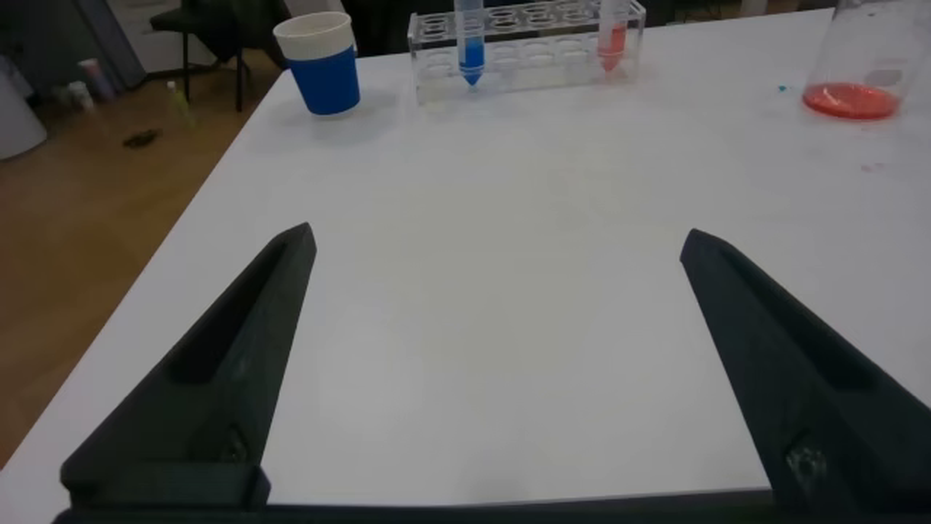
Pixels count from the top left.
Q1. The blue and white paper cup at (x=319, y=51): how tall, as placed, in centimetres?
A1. 9.1 centimetres

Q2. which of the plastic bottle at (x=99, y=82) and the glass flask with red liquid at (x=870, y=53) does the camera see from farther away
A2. the plastic bottle

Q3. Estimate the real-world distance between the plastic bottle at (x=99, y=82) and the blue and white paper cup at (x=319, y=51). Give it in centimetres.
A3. 286.7 centimetres

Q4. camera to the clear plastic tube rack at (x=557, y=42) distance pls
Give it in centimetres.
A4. 58.5 centimetres

